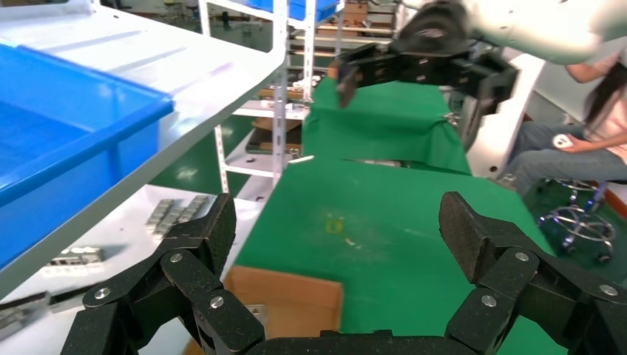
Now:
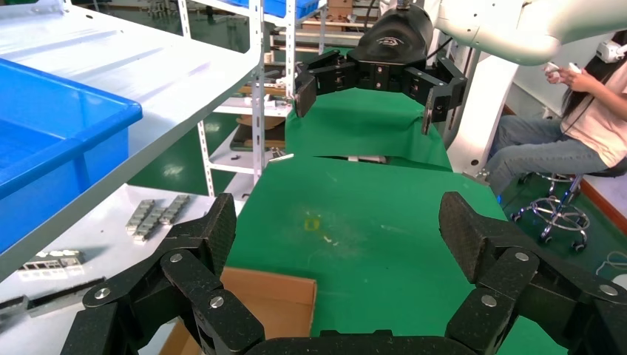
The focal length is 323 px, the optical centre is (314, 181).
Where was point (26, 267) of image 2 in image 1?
[50, 262]
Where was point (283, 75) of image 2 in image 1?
[300, 78]
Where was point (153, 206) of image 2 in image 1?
[172, 206]
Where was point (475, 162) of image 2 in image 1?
[494, 168]
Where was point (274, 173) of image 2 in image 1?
[295, 174]
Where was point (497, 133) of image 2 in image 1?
[518, 139]
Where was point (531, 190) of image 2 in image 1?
[551, 199]
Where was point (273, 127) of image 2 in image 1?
[289, 130]
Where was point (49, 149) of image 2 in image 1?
[83, 138]
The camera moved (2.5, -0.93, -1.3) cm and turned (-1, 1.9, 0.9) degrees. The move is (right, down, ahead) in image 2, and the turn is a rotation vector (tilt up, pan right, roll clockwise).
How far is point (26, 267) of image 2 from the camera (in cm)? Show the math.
Match in image 1: (50, 262)
Lens distortion: small
With the camera's turn undone = (50, 262) rotated by (1, -1.9, -0.9) degrees = (34, 263)
Disparity in x = 34 − 26 = 8 px, too small to triangulate
Depth ≈ 68.7 cm
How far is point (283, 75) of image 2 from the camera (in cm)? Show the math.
Match in image 1: (300, 78)
Lens distortion: small
With the camera's turn undone = (300, 78) rotated by (1, -1.9, -0.9) degrees = (287, 72)
Disparity in x = 287 − 283 = 4 px, too small to triangulate
Depth ≈ 199.7 cm
